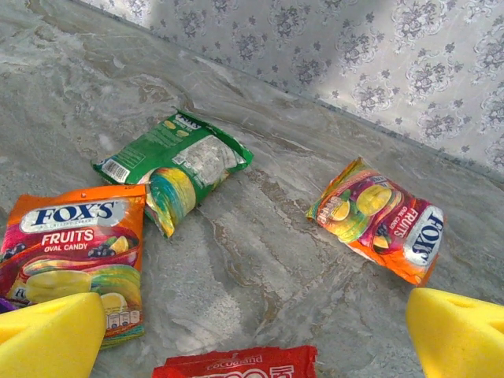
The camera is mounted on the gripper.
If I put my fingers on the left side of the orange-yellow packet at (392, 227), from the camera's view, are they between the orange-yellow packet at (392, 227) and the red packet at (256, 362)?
yes

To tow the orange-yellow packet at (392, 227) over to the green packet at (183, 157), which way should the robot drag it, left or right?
left

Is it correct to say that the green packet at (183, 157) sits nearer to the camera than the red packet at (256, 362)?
no

